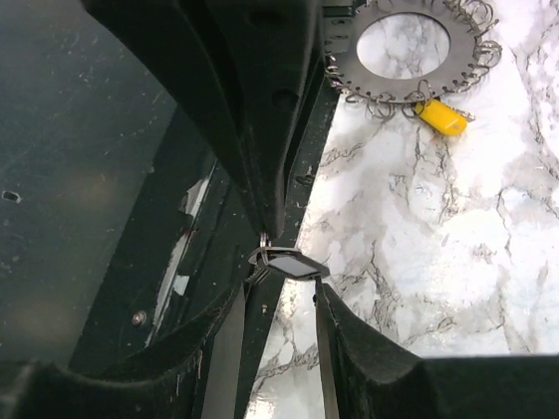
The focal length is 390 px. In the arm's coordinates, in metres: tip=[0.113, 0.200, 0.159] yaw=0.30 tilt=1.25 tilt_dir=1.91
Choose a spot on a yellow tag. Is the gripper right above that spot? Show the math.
Yellow tag: at (436, 114)
Spot straight below the gripper: (315, 341)
Error right in the image ≈ 0.110 m
Error up in the image ≈ 0.179 m
Image right, in the arm's axes = (cos(yaw), sin(yaw)) = (cos(0.30), sin(0.30)) = (0.955, 0.296)
Image up, in the arm's axes = (-sin(yaw), cos(yaw)) = (-0.296, 0.955)
Move = error right × image right + error up × image up = 0.110 × (0.955, 0.296) + 0.179 × (-0.296, 0.955) = (0.052, 0.204) m
Goal = tip + move = (0.113, 0.200) + (0.052, 0.204) = (0.165, 0.404) m
Length of the move = √(0.052² + 0.204²) = 0.211 m
Lined up (within 0.02 m)? 0.211 ≥ 0.02, so no
